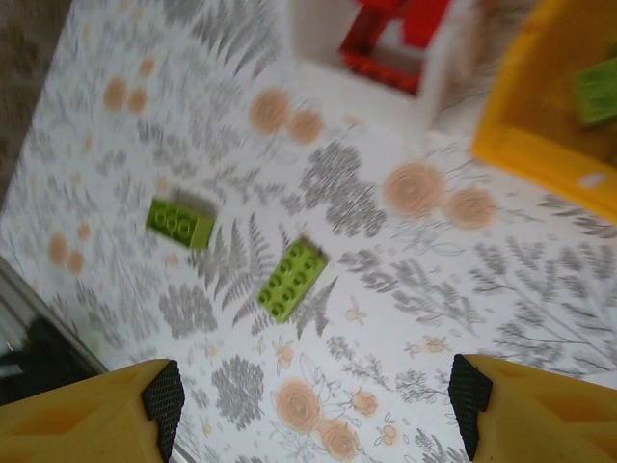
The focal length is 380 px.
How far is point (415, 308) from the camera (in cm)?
26.9
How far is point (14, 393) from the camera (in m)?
0.364
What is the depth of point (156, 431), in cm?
8.0
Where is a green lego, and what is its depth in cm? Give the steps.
Pixel: (303, 262)
Edges: (268, 311), (314, 247)
Size in the image = √((314 - 268)² + (311 - 247)²) = 79 px
Physical size ≈ 6.4 cm
Distance = focal length · physical size / size in the image = 380 · 6.4 / 79 = 30.8 cm
